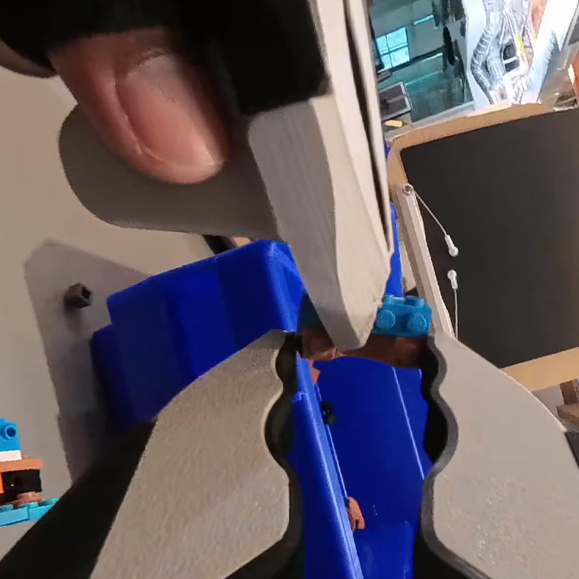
Between the point at 10,576 and the blue brick at 405,314, what's closest to the camera?
Answer: the point at 10,576
Between the point at 32,419 and the point at 426,568, what's closest to the camera?
Answer: the point at 426,568
Between the point at 29,152 and the point at 10,399, what's closest to the camera?
Answer: the point at 10,399
camera to the point at 311,427 distance pls
Answer: ~18.7 cm
how far is the blue brick at 405,314 from the point at 32,419 in real life
Answer: ~15.8 cm
I'd like the distance from the camera to the point at 351,546.
Answer: ~17.9 cm
Give me the direct distance from the point at 426,568 to the point at 10,399.
Answer: ~18.0 cm
